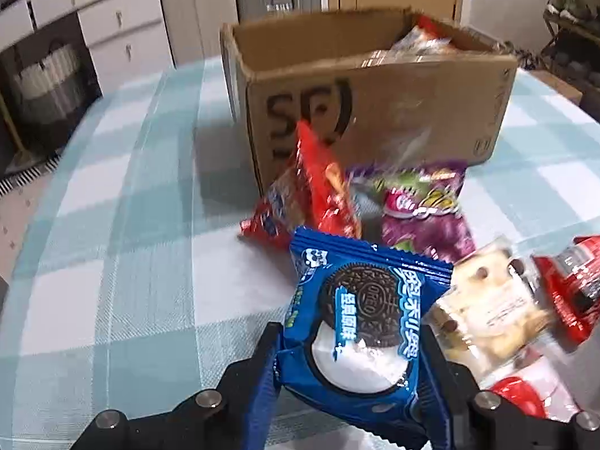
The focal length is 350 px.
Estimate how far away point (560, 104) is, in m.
0.48
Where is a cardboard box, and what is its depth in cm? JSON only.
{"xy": [410, 110], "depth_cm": 25.3}
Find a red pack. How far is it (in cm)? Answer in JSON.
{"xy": [586, 277], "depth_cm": 21.2}
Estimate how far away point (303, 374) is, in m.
0.10
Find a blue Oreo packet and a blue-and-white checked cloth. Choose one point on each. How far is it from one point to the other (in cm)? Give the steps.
Blue Oreo packet: at (347, 358), depth ≈ 9.8 cm
Blue-and-white checked cloth: at (138, 292), depth ≈ 23.0 cm
Offset across the image ≈ 15.9 cm
Depth offset = 23.0 - 9.8 = 13.2 cm
Distance = √(offset across the image² + depth offset²) = √(15.9² + 13.2²) = 20.7 cm
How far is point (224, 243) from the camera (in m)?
0.26
